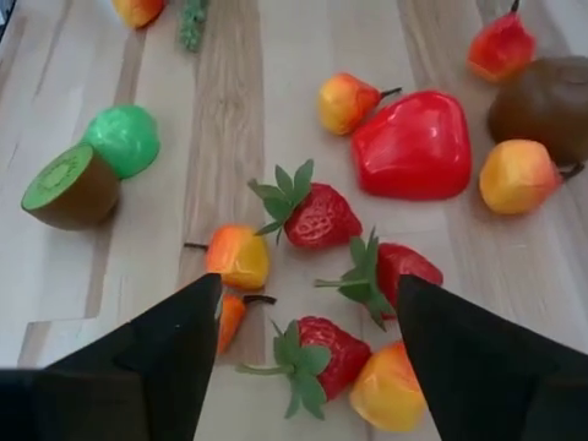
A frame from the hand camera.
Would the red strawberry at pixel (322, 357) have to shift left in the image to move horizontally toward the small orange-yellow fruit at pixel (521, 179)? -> no
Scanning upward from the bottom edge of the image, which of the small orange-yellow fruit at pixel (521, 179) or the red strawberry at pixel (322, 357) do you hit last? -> the small orange-yellow fruit
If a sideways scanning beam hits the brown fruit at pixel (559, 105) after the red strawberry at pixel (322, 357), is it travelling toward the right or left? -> right
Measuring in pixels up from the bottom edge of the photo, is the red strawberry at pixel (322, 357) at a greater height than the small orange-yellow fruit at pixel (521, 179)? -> no
